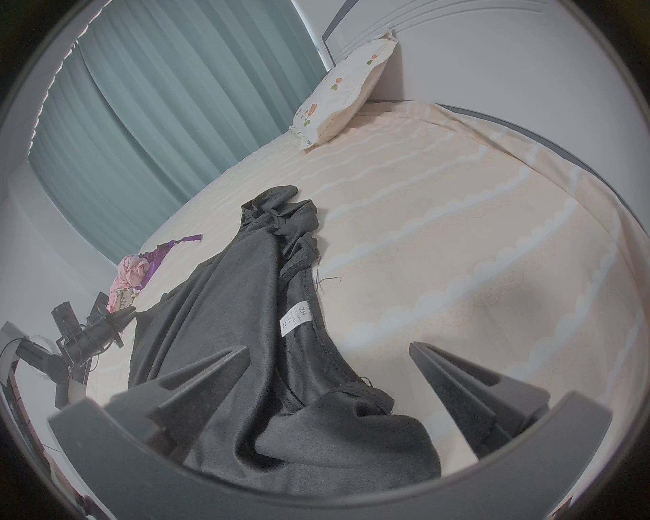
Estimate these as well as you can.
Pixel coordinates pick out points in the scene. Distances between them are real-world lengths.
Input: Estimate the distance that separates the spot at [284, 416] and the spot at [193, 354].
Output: 5.9 inches.
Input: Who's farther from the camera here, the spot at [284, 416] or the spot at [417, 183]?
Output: The spot at [417, 183].
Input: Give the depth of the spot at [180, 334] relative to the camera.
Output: 7.6 inches.
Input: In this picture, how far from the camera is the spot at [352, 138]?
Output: 15.5 inches.
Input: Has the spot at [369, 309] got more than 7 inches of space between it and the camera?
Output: No.
